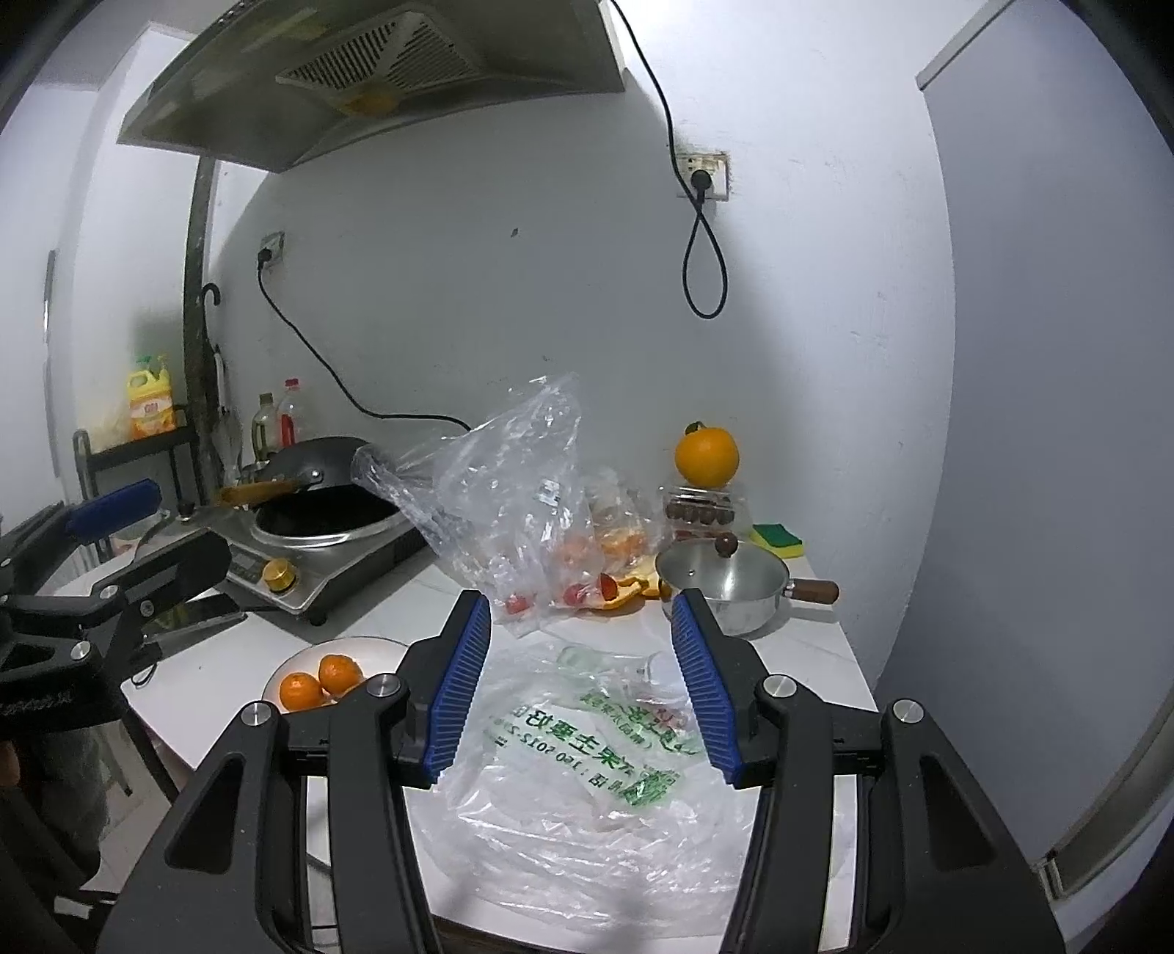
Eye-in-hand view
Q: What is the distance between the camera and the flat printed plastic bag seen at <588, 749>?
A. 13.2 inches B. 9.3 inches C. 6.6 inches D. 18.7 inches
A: A
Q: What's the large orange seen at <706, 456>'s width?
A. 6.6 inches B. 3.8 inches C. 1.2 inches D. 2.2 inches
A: B
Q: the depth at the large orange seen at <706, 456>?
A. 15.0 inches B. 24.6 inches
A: B
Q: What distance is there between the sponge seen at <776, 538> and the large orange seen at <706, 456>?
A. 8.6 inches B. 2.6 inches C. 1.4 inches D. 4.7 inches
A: A
